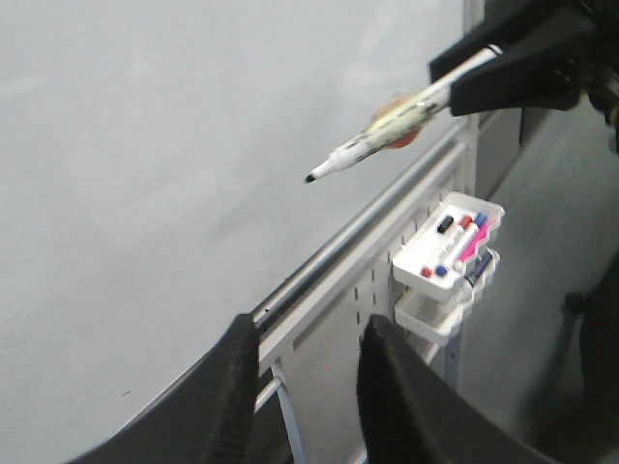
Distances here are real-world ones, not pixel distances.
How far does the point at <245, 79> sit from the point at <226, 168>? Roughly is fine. 7 centimetres
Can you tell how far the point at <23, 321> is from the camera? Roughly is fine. 26 centimetres
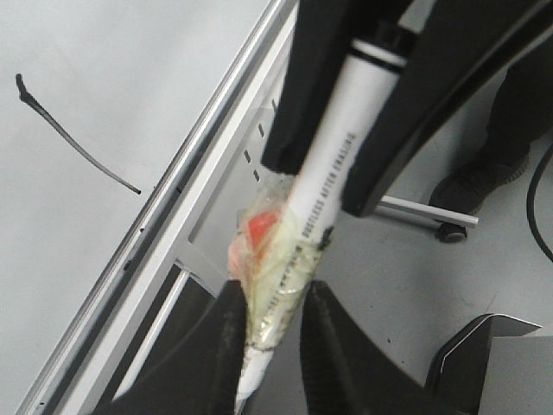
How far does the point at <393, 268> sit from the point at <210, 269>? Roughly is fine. 74 centimetres
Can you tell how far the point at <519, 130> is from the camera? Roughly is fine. 94 centimetres
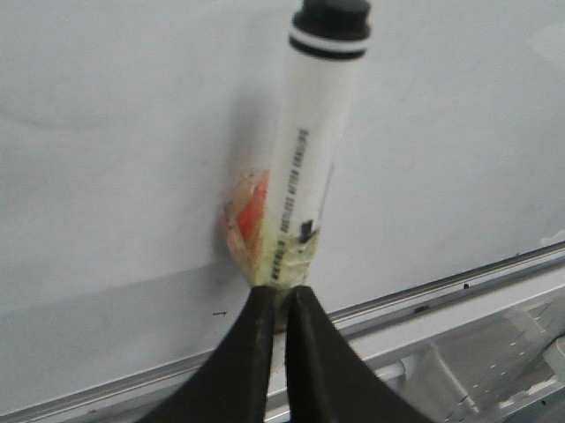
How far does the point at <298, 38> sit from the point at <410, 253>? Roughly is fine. 14 centimetres
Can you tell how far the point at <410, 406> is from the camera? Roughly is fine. 7 centimetres
